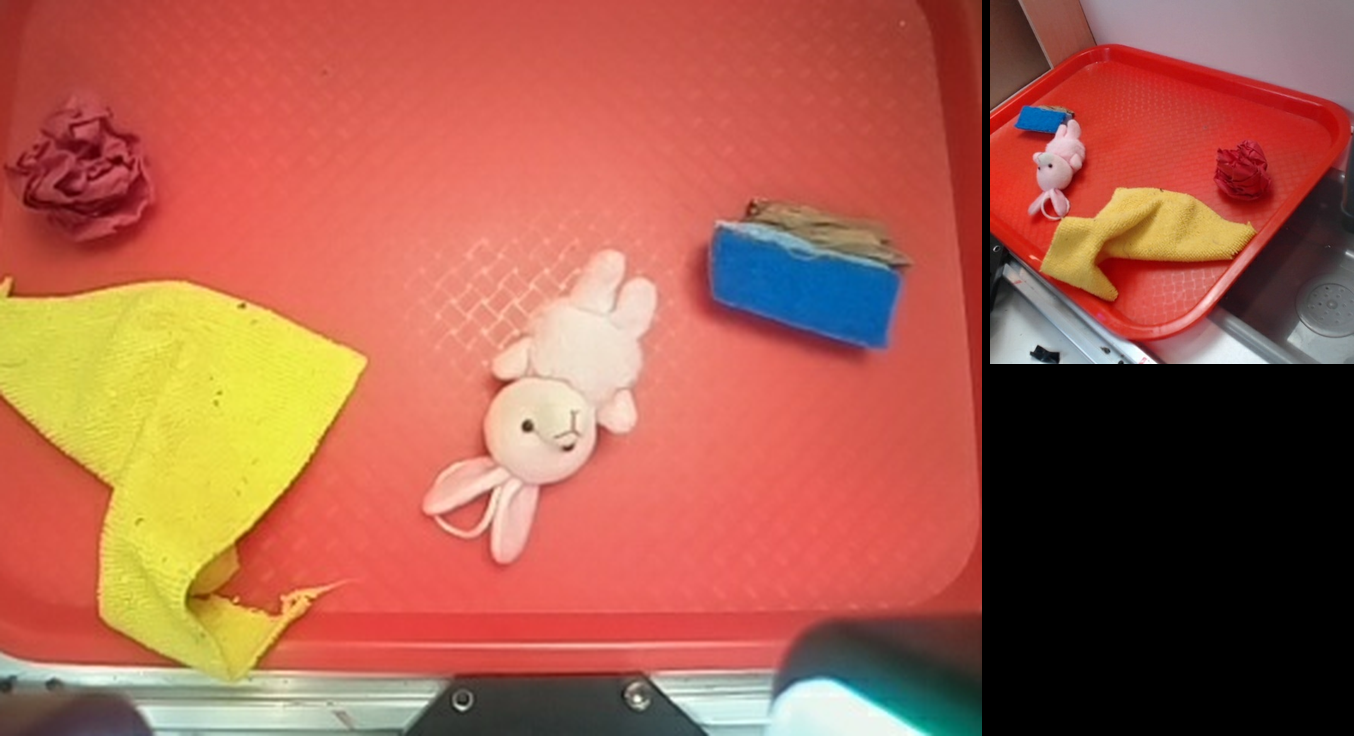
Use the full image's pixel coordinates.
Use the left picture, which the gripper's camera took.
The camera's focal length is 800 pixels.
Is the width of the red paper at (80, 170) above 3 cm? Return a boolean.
True

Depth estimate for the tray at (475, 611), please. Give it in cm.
Somewhere near 28.1 cm.

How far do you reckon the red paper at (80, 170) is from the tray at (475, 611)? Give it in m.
Close to 0.211 m.

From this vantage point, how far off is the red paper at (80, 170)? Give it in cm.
It's roughly 28.0 cm from the lens.

